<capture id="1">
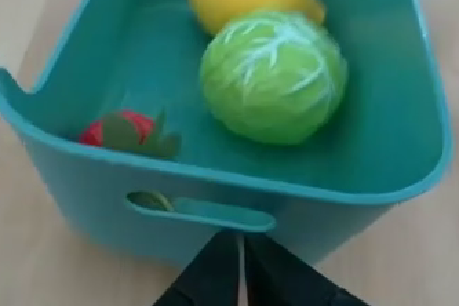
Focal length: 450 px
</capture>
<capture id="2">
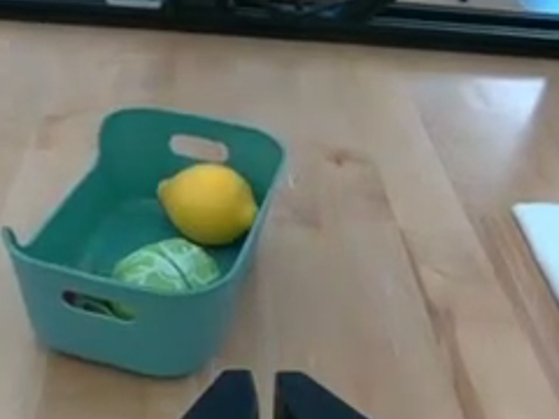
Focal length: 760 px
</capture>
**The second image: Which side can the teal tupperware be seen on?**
left

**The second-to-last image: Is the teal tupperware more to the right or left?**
right

